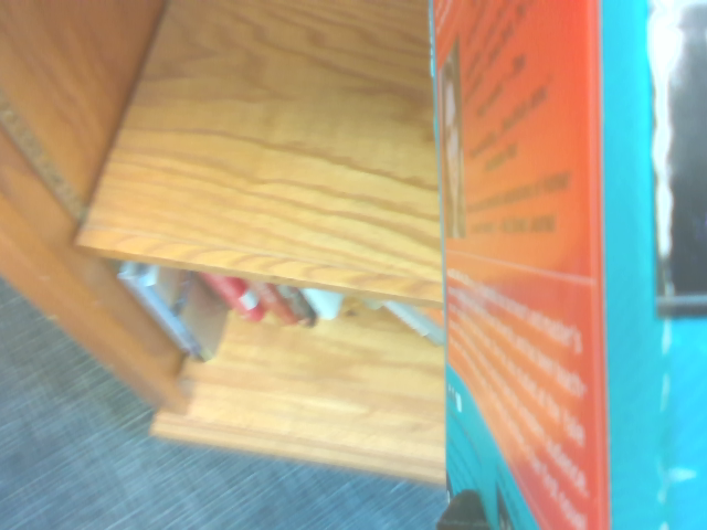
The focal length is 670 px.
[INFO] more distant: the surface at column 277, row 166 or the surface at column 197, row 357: the surface at column 197, row 357
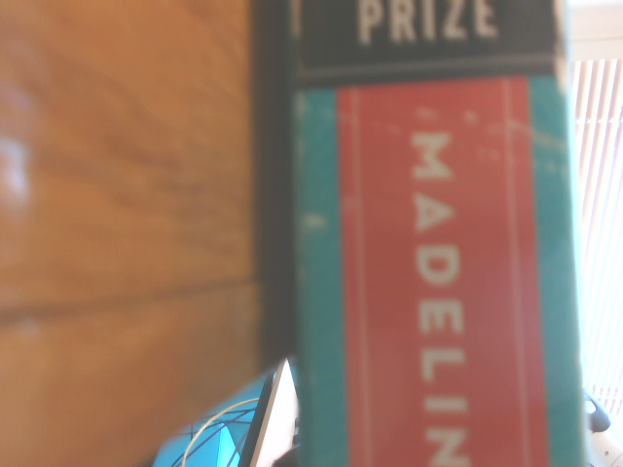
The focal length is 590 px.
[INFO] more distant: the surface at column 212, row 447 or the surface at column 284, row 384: the surface at column 212, row 447
